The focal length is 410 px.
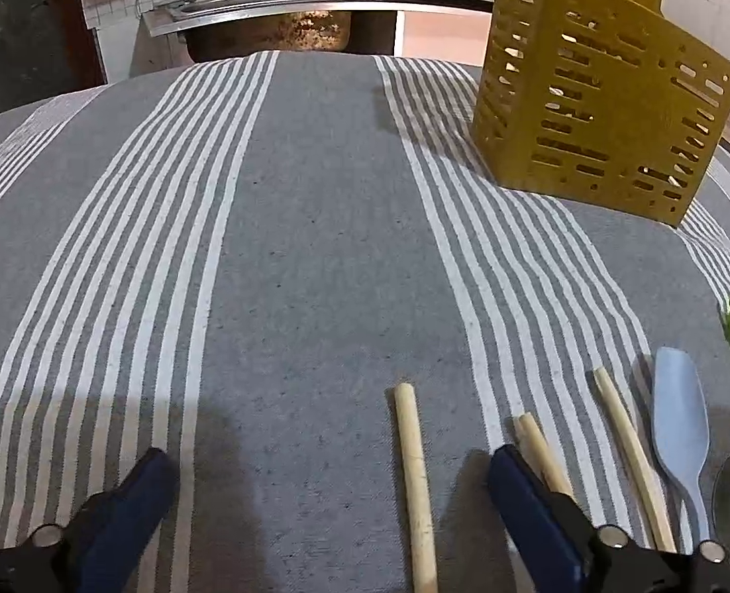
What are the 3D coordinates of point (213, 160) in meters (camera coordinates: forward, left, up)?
(0.207, 0.081, 0.077)

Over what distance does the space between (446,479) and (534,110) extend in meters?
0.18

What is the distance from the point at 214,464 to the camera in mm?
102

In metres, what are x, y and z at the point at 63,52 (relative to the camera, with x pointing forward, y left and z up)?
(0.909, 0.969, 0.869)

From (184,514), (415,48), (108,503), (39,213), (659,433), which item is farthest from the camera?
(415,48)

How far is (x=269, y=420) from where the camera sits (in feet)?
0.37

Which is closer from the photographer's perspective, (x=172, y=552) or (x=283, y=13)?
(x=172, y=552)

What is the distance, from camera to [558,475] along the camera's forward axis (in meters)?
0.11

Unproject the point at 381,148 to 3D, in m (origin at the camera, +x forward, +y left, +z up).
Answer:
(0.225, -0.010, 0.085)

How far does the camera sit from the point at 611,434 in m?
0.12

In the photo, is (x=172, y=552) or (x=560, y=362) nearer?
(x=172, y=552)

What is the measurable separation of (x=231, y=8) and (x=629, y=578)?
1028 millimetres

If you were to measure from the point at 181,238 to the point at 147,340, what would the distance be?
0.05 m

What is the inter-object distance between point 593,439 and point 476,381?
0.05m

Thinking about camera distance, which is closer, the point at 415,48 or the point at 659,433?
the point at 659,433

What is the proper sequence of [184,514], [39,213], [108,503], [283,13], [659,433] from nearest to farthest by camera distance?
[108,503] < [184,514] < [659,433] < [39,213] < [283,13]

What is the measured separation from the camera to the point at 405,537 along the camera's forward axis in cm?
9.5

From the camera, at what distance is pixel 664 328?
153 millimetres

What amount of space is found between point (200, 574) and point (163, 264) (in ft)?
0.39

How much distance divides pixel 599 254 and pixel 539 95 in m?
0.09

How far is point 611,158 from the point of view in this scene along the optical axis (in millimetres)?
198

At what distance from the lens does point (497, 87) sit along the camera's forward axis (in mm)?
212

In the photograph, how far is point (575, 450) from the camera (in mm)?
114
